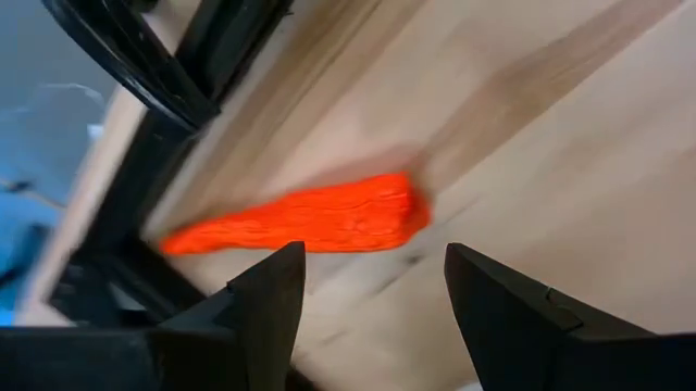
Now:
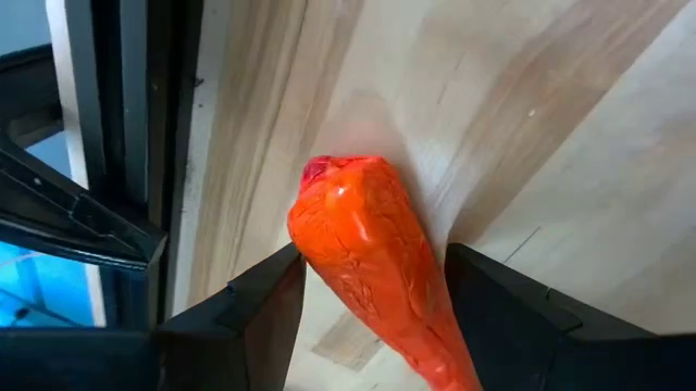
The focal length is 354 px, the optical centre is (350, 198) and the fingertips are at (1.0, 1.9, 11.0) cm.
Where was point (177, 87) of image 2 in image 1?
[279, 8]
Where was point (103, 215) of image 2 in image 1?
[178, 82]
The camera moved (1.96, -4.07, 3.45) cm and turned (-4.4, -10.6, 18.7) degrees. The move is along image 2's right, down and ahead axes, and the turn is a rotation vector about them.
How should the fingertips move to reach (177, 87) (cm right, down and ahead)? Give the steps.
In image 1: (279, 8)
Lens distortion: small
Without the rotation = (279, 8) rotated by (4.4, 10.6, -18.7) degrees = (281, 3)
Parallax in x = 281 − 177 = 104 px
Pixels from centre = 281 − 350 = -69 px
Depth = (focal length × move right − pixels from centre × move ahead) ÷ parallax = (354 × 1.96 − (-69) × 3.45) ÷ 104 = (693.84 − (-238.05)) ÷ 104 = 931.89 ÷ 104 = 9.0 cm
Right of the camera = (x − centre x) × depth ÷ focal length = (177 − 350) × 9.0 ÷ 354 = -4.4 cm
Down from the camera = (y − centre y) × depth ÷ focal length = (87 − 198) × 9.0 ÷ 354 = -2.8 cm
From the fingertips = (right, down, depth) − fingertips = (-4.4, -2.8, 9.0) − (1.0, 1.9, 11.0) = (-5.4, -4.7, -2.0) cm
Between the fingers? no
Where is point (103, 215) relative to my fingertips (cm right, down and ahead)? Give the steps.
In image 1: (178, 82)
Lens distortion: small
Without the rotation = (178, 82) rotated by (4.4, 10.6, -18.7) degrees = (219, 110)
Parallax in x = 219 − 103 = 116 px
Pixels from centre = 219 − 350 = -131 px
Depth = (focal length × move right − pixels from centre × move ahead) ÷ parallax = (354 × 1.96 − (-131) × 3.45) ÷ 116 = (693.84 − (-451.95)) ÷ 116 = 1145.79 ÷ 116 = 9.9 cm
Right of the camera = (x − centre x) × depth ÷ focal length = (103 − 350) × 9.9 ÷ 354 = -6.9 cm
Down from the camera = (y − centre y) × depth ÷ focal length = (215 − 198) × 9.9 ÷ 354 = 0.5 cm
From the fingertips = (right, down, depth) − fingertips = (-6.9, 0.5, 9.9) − (1.0, 1.9, 11.0) = (-7.9, -1.4, -1.1) cm
Between the fingers? no
